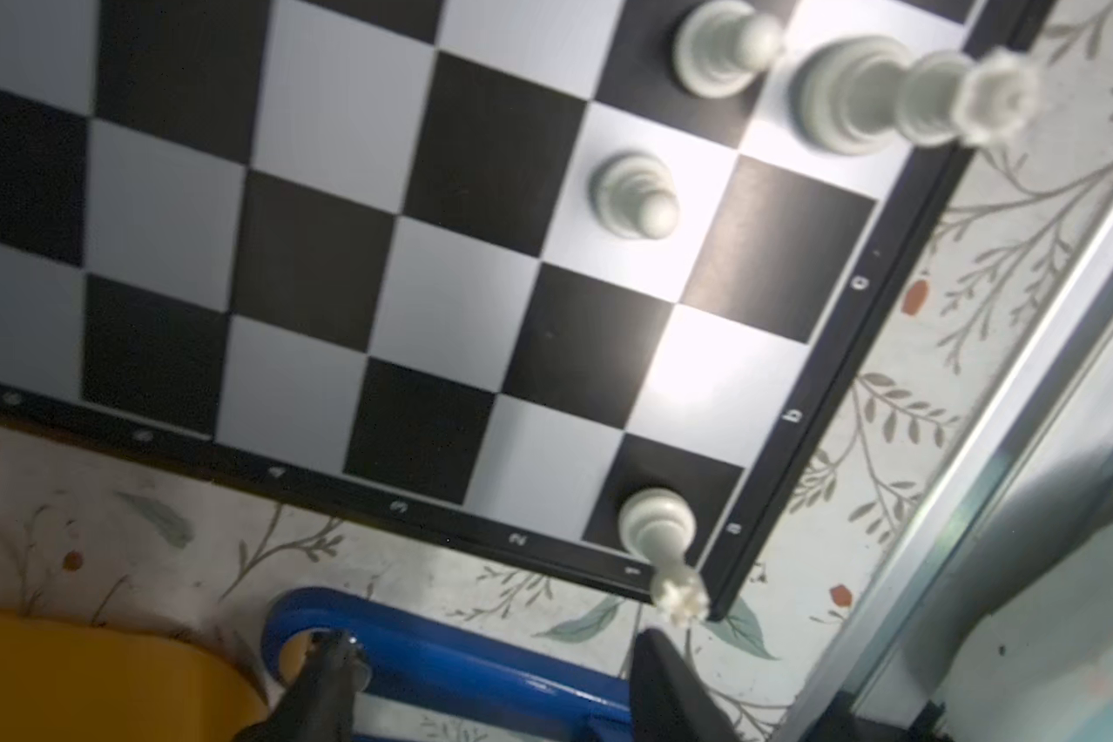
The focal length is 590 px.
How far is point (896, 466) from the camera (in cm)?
16.2
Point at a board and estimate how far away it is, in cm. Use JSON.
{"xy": [266, 73], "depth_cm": 11.7}
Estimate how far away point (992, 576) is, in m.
0.173
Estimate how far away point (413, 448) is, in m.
0.144
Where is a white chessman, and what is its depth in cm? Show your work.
Location: (869, 98)
Endpoints: (793, 100), (1041, 84)
Span in pixels = √((1041 − 793)² + (100 − 84)²) = 249 px
Actual span ≈ 3.9 cm
Distance = focal length × actual span / span in pixels = 590 × 3.9 / 249 = 9.2 cm
